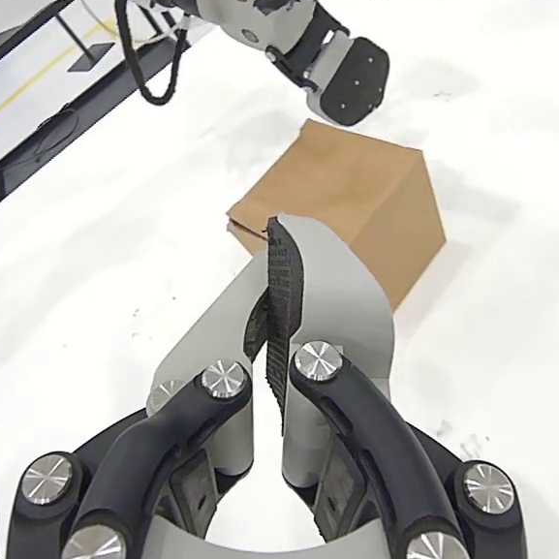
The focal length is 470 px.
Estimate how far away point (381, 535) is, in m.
0.064
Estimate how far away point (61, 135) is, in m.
1.577
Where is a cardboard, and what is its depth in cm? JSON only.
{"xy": [371, 191], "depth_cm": 23.6}
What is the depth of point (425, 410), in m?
0.243
